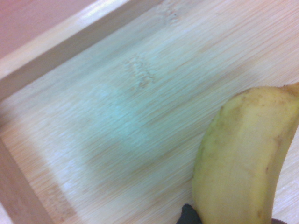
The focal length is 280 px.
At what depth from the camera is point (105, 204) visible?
0.505 ft

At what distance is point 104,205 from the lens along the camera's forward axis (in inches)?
6.06

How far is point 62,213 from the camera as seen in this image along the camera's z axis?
152 mm

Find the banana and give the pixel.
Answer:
(242, 159)

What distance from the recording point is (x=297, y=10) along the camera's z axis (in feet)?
0.520
